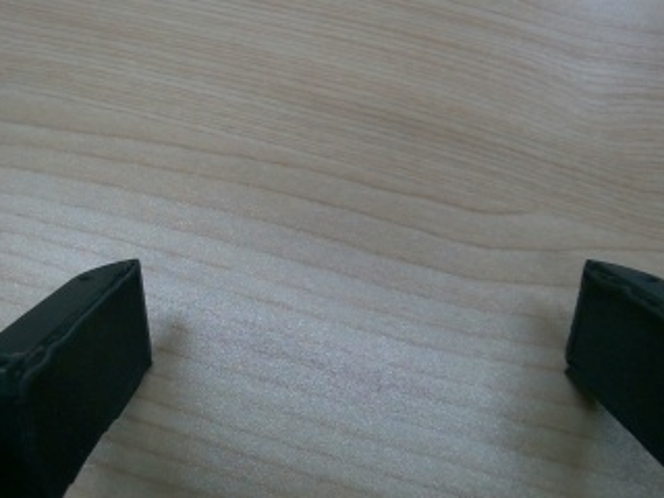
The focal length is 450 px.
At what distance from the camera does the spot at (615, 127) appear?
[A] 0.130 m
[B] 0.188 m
[A] 0.130 m
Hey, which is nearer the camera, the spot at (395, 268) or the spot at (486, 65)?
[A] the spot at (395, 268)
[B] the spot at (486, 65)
[A] the spot at (395, 268)
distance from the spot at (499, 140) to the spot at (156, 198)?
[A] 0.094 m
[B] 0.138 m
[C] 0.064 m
[A] 0.094 m
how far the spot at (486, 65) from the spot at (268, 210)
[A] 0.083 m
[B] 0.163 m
[A] 0.083 m
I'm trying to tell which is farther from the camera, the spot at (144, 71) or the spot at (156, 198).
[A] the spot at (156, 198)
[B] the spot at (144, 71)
[B] the spot at (144, 71)
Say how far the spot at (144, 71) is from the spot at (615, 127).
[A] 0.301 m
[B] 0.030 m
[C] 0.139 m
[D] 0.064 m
[C] 0.139 m
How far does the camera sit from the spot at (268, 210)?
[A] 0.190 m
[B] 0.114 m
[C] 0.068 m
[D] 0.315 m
[B] 0.114 m
